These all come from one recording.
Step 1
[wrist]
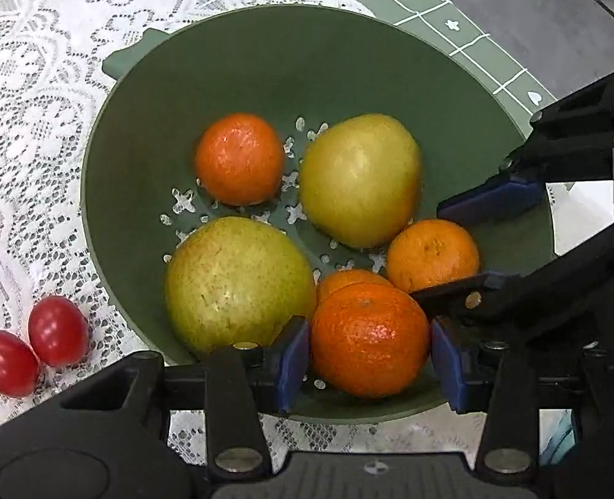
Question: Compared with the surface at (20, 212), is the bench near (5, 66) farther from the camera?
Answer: yes

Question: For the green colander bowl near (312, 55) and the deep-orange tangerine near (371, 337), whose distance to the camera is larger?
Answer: green colander bowl

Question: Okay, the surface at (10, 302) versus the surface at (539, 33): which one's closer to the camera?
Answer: surface at (10, 302)

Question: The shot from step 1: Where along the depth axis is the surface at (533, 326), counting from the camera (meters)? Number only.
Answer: 0.129

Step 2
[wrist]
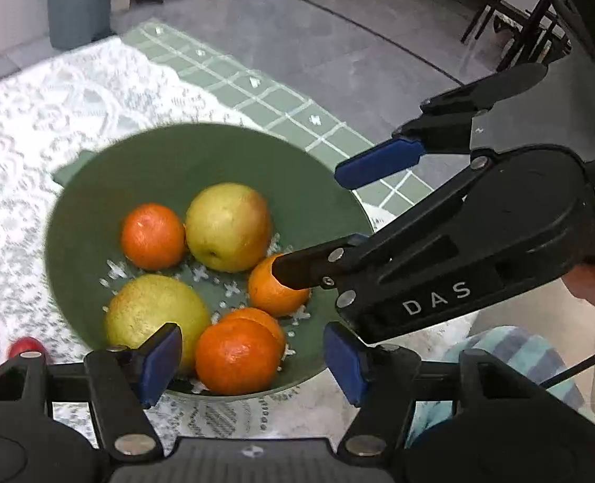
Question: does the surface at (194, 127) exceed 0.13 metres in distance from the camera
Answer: yes

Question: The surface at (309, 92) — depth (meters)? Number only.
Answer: 1.296

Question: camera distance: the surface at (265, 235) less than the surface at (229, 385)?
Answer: no

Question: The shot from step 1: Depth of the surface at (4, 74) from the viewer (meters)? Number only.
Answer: 0.256

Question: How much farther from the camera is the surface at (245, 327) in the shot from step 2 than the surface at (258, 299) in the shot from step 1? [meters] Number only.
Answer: 0.027

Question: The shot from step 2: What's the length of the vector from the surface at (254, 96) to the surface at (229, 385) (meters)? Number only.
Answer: 0.370

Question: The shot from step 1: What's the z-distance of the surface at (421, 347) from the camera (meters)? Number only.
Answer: 0.148

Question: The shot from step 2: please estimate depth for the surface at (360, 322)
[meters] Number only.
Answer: 0.119

